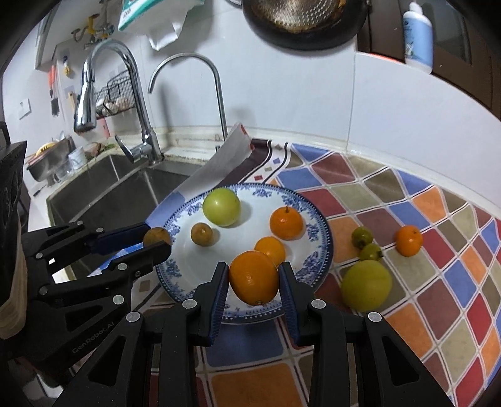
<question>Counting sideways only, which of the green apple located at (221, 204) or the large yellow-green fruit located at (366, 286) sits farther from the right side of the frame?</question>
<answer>The green apple.</answer>
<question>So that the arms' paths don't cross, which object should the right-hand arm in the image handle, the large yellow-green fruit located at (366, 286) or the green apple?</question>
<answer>The large yellow-green fruit.</answer>
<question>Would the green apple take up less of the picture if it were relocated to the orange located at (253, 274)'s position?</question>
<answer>No.</answer>
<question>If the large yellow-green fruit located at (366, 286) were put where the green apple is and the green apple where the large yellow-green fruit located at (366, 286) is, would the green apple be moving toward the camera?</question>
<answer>Yes.</answer>
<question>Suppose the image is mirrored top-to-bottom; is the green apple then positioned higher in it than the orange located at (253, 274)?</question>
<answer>No.</answer>
